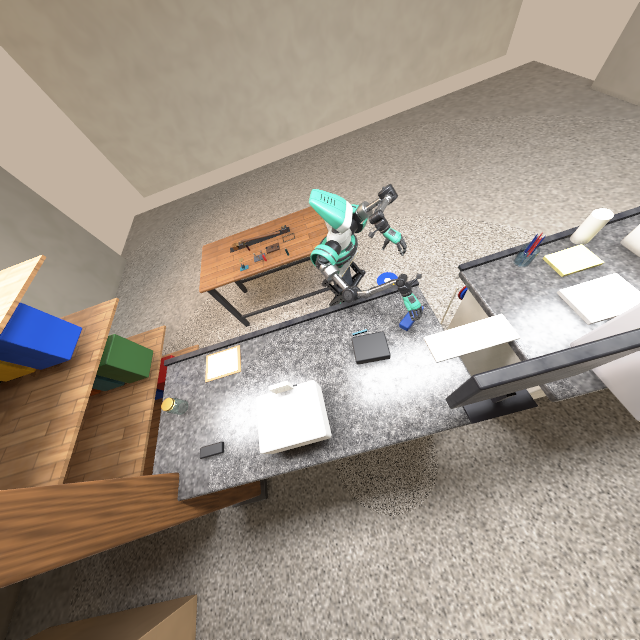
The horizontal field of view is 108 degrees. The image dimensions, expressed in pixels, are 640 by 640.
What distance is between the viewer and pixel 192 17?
12.268 feet

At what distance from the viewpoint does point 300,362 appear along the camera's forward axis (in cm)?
146.6

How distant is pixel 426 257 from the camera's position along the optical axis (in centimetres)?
290.7

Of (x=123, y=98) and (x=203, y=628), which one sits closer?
(x=203, y=628)

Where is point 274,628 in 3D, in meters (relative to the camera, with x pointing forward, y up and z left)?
(1.659, -2.213, 0.326)

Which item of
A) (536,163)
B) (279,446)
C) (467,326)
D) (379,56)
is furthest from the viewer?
(379,56)

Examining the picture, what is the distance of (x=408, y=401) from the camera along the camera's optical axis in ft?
3.988

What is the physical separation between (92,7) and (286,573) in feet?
24.805

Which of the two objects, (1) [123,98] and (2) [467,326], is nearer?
(2) [467,326]

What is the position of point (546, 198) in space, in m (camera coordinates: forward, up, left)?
(2.918, 1.533, -2.857)

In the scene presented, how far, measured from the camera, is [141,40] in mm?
3815

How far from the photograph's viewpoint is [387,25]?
4.262 metres

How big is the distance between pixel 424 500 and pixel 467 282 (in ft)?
5.528

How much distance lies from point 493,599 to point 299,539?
4.396ft

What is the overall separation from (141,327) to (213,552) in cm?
300.3

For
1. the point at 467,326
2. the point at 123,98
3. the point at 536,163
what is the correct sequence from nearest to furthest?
1. the point at 467,326
2. the point at 536,163
3. the point at 123,98

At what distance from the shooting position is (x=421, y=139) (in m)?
4.175

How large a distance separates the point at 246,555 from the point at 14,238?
451.9 cm

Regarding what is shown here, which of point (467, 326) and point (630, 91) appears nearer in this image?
point (467, 326)

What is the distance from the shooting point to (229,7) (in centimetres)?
373.7

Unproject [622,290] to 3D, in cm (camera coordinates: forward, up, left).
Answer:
(120.8, 15.4, -157.9)

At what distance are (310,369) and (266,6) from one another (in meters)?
6.015

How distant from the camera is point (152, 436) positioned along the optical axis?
210.6cm
